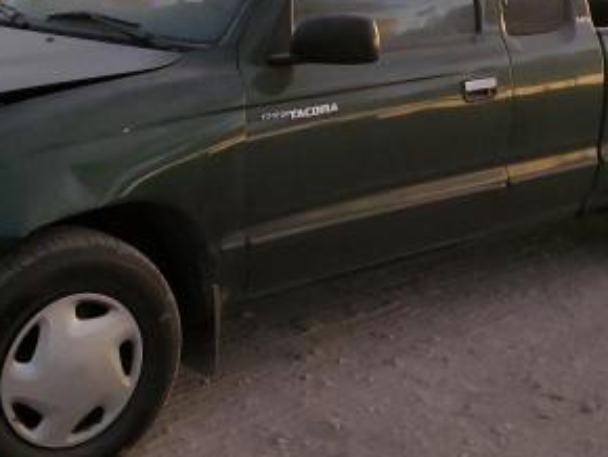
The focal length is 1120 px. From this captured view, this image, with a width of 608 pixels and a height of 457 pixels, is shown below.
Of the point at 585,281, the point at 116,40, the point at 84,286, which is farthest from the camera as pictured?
the point at 585,281

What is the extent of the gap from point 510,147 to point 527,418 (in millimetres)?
1123

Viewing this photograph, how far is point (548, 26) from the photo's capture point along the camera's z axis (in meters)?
4.58

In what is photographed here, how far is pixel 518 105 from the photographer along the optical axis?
14.4 feet

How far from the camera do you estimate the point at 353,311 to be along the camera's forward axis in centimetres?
472

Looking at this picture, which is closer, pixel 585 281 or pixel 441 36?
pixel 441 36

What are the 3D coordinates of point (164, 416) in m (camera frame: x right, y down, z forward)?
(-0.46, 0.62, 3.73)

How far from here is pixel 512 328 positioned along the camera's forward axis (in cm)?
463

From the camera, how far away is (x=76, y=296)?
3120 mm

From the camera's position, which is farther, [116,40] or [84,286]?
[116,40]

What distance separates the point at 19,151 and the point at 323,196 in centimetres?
117

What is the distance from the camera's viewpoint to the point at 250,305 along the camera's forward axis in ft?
13.7

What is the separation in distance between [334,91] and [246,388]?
109 cm

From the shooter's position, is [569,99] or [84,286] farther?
[569,99]

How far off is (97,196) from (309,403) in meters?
1.18

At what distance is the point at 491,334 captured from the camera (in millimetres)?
4551

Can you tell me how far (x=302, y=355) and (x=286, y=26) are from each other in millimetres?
1311

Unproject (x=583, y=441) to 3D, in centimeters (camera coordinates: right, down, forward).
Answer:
(90, 68, 369)

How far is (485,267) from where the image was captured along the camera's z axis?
5359 mm

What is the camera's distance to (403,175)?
13.3 ft

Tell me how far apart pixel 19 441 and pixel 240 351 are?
1.31 metres

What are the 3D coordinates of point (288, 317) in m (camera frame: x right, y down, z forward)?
(-0.07, 0.37, 4.62)

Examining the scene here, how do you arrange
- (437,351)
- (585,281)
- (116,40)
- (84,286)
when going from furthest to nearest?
(585,281) > (437,351) > (116,40) > (84,286)
